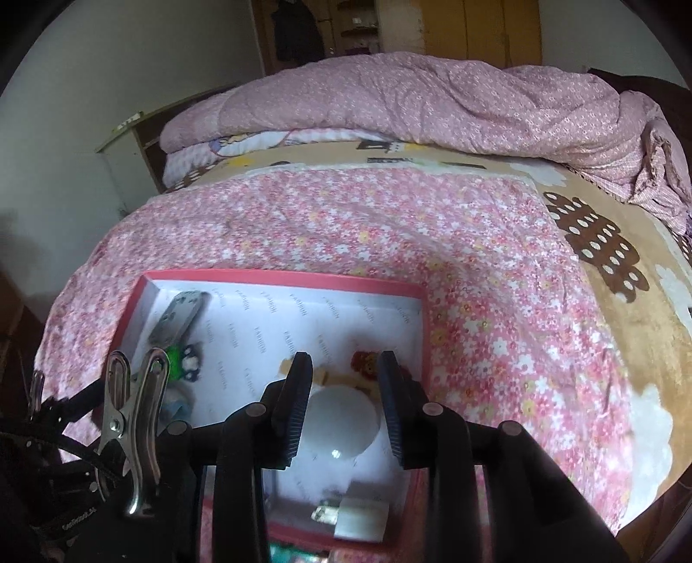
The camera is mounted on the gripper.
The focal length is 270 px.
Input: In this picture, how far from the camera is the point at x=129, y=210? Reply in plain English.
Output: In camera coordinates, the point at x=129, y=210 has a depth of 1176 mm.
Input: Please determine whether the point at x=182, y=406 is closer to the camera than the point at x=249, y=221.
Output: Yes.
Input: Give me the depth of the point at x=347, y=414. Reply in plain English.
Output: The camera sees the point at x=347, y=414 at a depth of 126 mm.
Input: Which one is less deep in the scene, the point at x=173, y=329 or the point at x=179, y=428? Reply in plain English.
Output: Looking at the point at x=173, y=329 and the point at x=179, y=428, the camera sits closer to the point at x=179, y=428.
